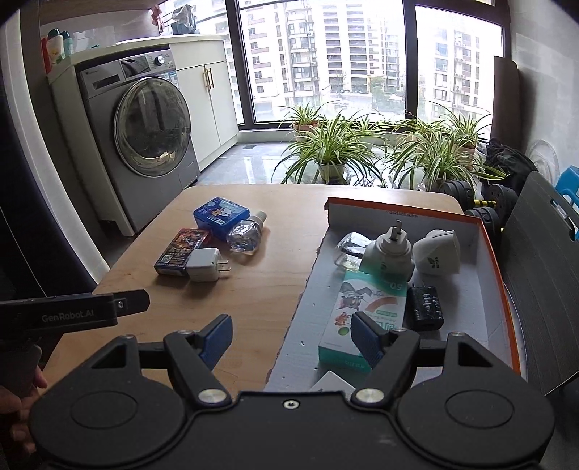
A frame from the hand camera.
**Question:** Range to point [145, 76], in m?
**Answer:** 0.894

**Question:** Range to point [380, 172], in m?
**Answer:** 1.160

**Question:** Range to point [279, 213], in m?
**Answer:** 0.447

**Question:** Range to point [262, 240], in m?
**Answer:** 0.396

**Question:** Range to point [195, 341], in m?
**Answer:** 0.097

